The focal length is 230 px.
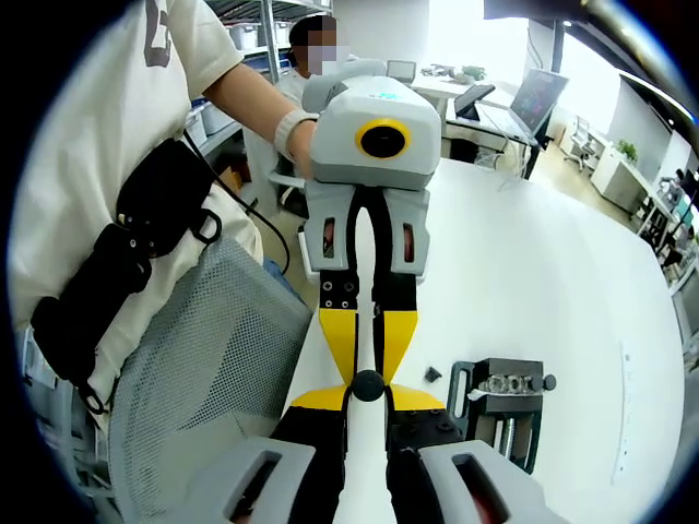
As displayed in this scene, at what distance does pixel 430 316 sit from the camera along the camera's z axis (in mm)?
289

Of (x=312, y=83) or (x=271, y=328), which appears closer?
(x=312, y=83)

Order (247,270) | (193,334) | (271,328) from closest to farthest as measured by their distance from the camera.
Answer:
1. (193,334)
2. (247,270)
3. (271,328)

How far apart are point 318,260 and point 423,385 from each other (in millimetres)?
197

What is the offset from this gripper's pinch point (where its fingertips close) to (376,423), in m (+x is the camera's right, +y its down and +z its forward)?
(0.013, 0.099, 0.093)

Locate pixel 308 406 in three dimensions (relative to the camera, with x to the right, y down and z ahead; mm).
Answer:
(-21, 51, 79)

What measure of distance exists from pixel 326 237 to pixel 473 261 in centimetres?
28.0

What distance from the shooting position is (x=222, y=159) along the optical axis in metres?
1.239

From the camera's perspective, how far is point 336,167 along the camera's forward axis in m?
0.122

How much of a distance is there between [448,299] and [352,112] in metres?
0.268

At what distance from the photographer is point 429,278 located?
32.1 cm

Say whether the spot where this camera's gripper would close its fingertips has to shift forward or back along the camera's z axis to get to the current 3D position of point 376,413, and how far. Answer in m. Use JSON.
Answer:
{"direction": "forward", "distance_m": 0.100}

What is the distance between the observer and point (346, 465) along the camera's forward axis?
190 millimetres

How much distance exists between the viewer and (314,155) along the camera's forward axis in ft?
0.380

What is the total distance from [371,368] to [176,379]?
0.219 metres

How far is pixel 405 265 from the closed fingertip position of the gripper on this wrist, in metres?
0.073

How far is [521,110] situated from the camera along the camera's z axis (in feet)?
1.544

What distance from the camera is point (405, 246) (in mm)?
142

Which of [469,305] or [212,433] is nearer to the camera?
[212,433]

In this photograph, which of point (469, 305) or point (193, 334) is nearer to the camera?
point (193, 334)

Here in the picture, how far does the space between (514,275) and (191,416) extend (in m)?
0.484

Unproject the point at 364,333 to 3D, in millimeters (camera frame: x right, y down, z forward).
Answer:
(4, 70, 281)

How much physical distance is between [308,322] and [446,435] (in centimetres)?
26.6

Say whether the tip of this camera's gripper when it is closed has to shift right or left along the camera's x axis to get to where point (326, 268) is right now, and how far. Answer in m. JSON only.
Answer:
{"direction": "left", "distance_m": 0.024}

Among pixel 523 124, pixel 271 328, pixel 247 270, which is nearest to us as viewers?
pixel 247 270

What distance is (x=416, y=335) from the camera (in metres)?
0.275

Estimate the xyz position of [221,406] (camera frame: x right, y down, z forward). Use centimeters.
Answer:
(-16.0, 14.9, 19.9)
